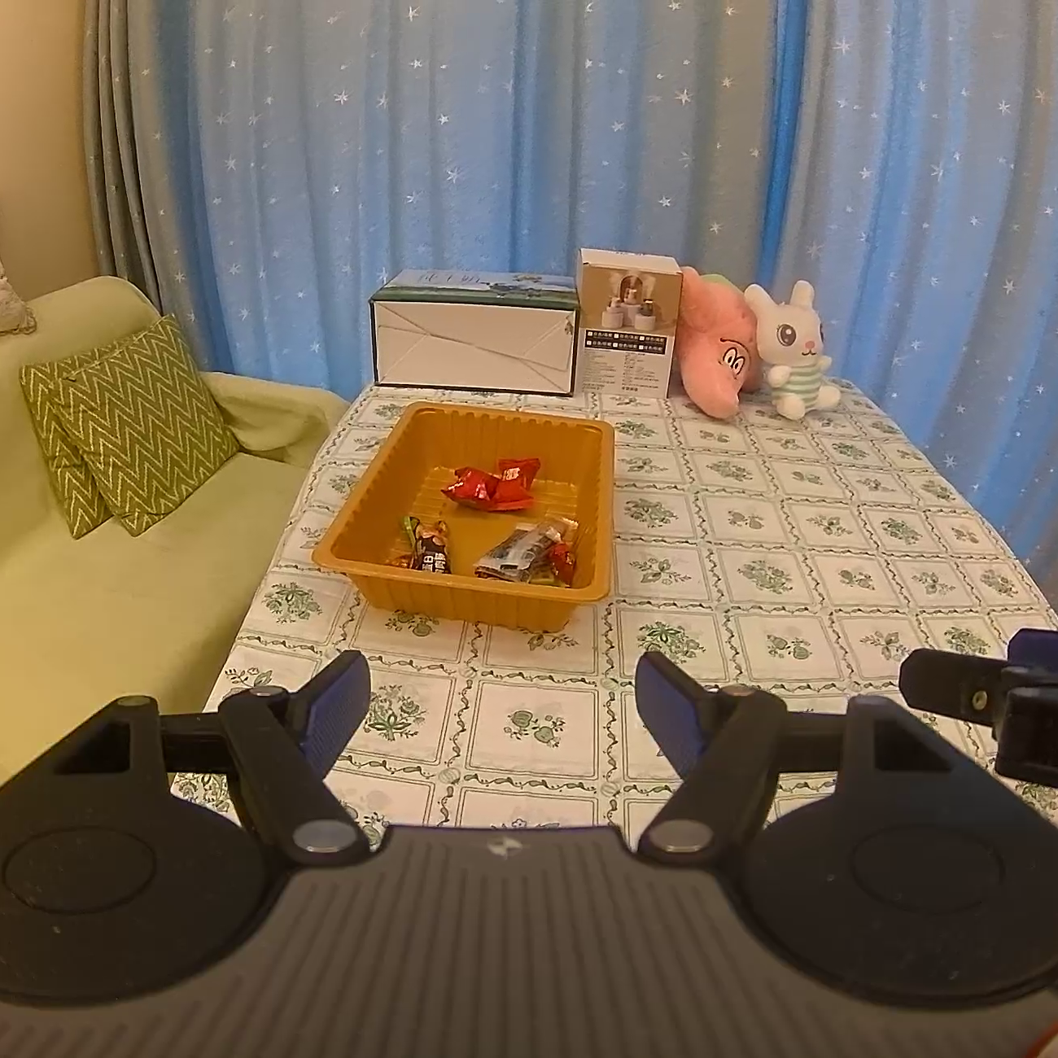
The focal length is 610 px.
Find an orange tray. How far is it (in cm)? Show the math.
Location: (373, 521)
Edge pixels: (347, 499), (612, 531)
Size in the image = sqrt((612 - 347)^2 + (531 - 499)^2) = 267 px
Physical size: about 21.4 cm
Distance = focal length * physical size / size in the image = 610 * 21.4 / 267 = 48.9 cm
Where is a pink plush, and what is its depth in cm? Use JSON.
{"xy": [719, 358], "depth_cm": 77.5}
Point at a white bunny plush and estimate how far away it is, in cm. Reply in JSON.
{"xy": [792, 350], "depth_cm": 73.6}
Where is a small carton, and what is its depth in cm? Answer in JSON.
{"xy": [628, 325], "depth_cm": 76.8}
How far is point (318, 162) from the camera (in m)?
1.057
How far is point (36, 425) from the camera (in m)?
0.967
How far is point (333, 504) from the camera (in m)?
0.588
